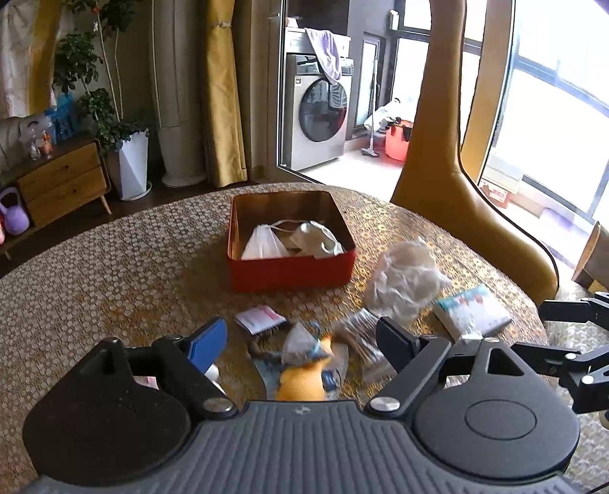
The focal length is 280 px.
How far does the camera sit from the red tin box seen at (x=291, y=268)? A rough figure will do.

Roughly 38 cm.

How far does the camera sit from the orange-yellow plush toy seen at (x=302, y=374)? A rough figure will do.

Roughly 27 cm.

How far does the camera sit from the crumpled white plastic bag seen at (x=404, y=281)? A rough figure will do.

Roughly 40 cm.

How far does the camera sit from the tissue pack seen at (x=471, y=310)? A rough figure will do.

Roughly 35 cm.

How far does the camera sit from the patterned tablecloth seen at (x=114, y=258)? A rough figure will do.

Roughly 44 cm.

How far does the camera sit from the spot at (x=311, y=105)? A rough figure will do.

Roughly 165 cm.

